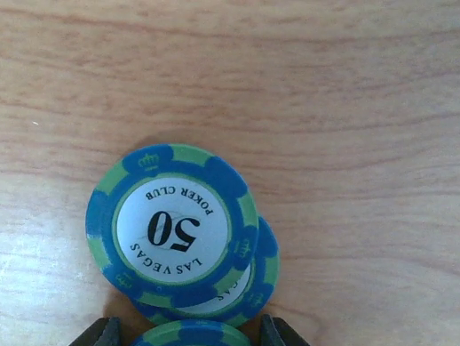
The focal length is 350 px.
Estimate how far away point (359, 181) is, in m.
0.083
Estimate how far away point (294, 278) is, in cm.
9.1
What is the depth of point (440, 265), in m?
0.090
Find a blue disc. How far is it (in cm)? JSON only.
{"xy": [171, 213], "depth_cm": 7.7}
